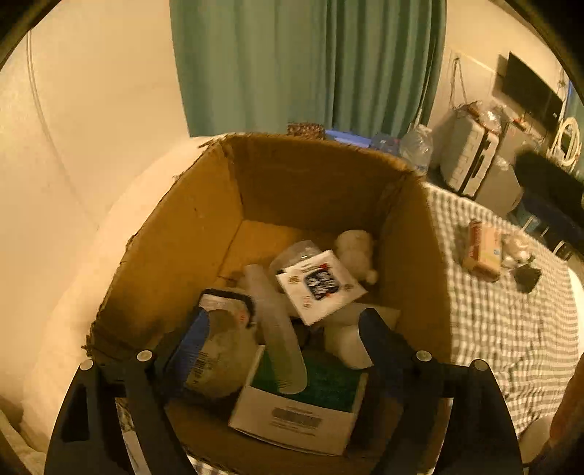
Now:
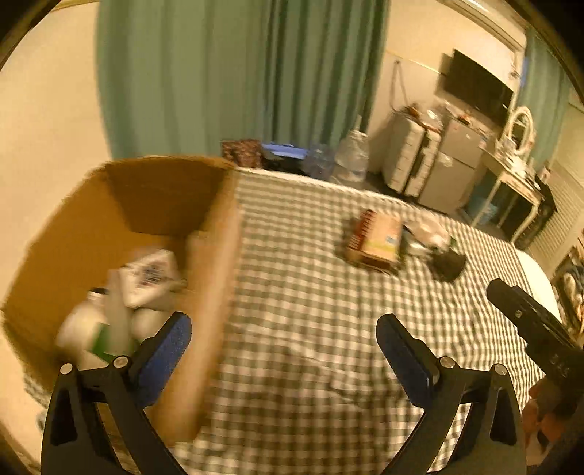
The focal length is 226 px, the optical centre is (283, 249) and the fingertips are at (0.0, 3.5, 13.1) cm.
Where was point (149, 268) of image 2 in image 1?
[311, 272]
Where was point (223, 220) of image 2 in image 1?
[433, 234]
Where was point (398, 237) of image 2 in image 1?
[500, 249]
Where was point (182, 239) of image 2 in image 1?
[329, 236]
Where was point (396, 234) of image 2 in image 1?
[499, 247]
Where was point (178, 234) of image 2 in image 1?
[315, 228]
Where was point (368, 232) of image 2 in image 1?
[480, 243]
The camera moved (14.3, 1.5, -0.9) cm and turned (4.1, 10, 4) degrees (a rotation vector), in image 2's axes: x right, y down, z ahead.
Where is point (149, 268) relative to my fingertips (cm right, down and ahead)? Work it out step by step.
In image 1: (311, 272)
Lens distortion: too large to triangulate
Depth by eye ≈ 21.6 cm
Right of the camera ≈ -14.8 cm
Down from the camera ≈ 2.0 cm
Offset = (right, down, depth) - fingertips = (-14.8, 2.0, 21.6) - (0.0, 3.5, 13.1) = (-14.8, -1.5, 8.5) cm
Would the fingertips close on that exact spot? no
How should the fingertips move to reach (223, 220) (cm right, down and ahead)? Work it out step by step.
In image 1: (433, 234)
Lens distortion: too large to triangulate
Depth by eye ≈ 18.7 cm
Right of the camera ≈ -5.2 cm
Down from the camera ≈ -2.5 cm
Offset = (right, down, depth) - fingertips = (-5.2, -2.5, 18.7) - (0.0, 3.5, 13.1) = (-5.2, -6.0, 5.6) cm
Would the fingertips close on that exact spot? no
